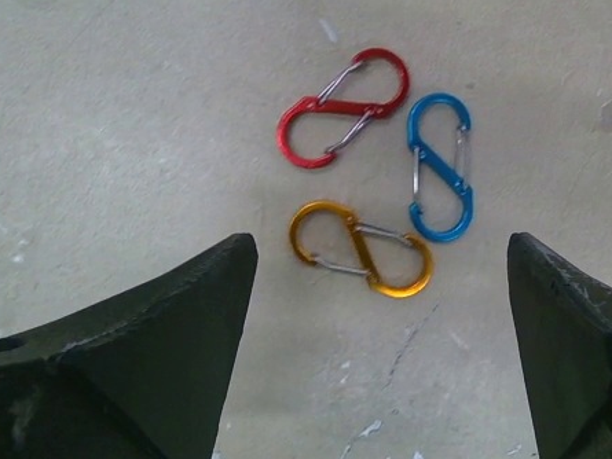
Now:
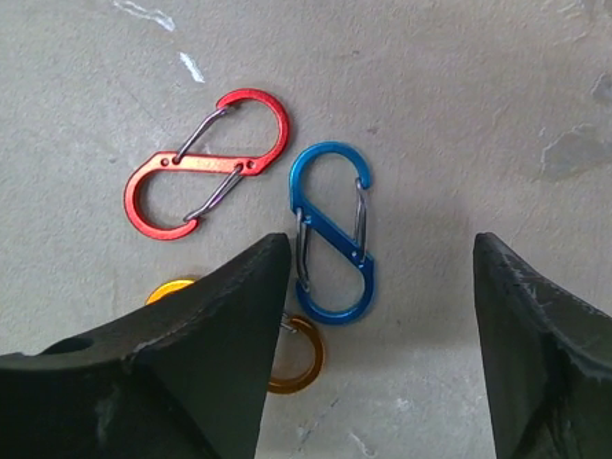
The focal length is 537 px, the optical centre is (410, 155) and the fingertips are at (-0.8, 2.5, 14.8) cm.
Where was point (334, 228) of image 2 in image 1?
[441, 163]
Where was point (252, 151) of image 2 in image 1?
[377, 99]
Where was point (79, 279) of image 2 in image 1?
[234, 201]
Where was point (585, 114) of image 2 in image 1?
out of view
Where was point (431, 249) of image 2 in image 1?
[513, 183]
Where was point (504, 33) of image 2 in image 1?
[571, 13]
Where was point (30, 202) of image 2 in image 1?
[197, 136]
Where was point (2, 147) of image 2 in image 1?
[175, 90]
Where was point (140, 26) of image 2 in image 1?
out of view
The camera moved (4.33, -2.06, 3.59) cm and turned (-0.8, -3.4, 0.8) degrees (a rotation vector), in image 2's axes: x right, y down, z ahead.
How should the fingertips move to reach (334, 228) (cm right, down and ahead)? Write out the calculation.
In image 1: (441, 163)
Lens distortion: small
Without the rotation = (441, 163) rotated by (0.8, 3.4, -0.8) degrees = (473, 155)
Disparity in x = 473 − 334 = 139 px
Pixels from centre = 473 − 410 = 63 px
Depth = (focal length × move right − pixels from centre × move ahead) / disparity = (537 × 4.33 − 63 × 3.59) / 139 = (2325.21 − 226.17) / 139 = 2099.04 / 139 = 15.1 cm
Right of the camera = (x − centre x) × depth / focal length = (334 − 410) × 15.1 / 537 = -2.1 cm
Down from the camera = (y − centre y) × depth / focal length = (228 − 155) × 15.1 / 537 = 2.1 cm
Offset = (right, down, depth) − fingertips = (-2.1, 2.1, 15.1) − (-0.8, 2.5, 14.8) = (-1.3, -0.4, 0.3) cm
Between the fingers? maybe
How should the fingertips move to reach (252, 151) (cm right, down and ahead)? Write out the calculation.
In image 1: (377, 99)
Lens distortion: small
Without the rotation = (377, 99) rotated by (0.8, 3.4, -0.8) degrees = (408, 92)
Disparity in x = 408 − 252 = 156 px
Pixels from centre = 408 − 410 = -2 px
Depth = (focal length × move right − pixels from centre × move ahead) / disparity = (537 × 4.33 − (-2) × 3.59) / 156 = (2325.21 − (-7.18)) / 156 = 2332.39 / 156 = 15.0 cm
Right of the camera = (x − centre x) × depth / focal length = (252 − 410) × 15.0 / 537 = -4.4 cm
Down from the camera = (y − centre y) × depth / focal length = (151 − 155) × 15.0 / 537 = -0.1 cm
Offset = (right, down, depth) − fingertips = (-4.4, -0.1, 15.0) − (-0.8, 2.5, 14.8) = (-3.6, -2.6, 0.2) cm
Between the fingers? no
